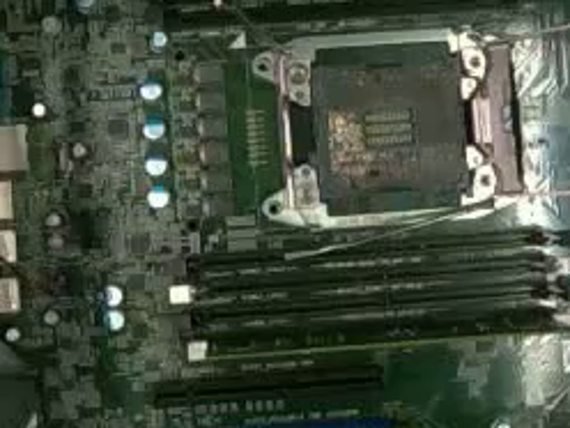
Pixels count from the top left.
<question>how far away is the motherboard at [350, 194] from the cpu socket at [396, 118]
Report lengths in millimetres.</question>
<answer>~35 mm</answer>
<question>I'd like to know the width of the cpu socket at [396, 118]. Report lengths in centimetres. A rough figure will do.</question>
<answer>~9 cm</answer>
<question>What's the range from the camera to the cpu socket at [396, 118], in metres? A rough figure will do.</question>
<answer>~0.36 m</answer>
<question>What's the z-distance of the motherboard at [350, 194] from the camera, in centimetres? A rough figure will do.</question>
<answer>~36 cm</answer>
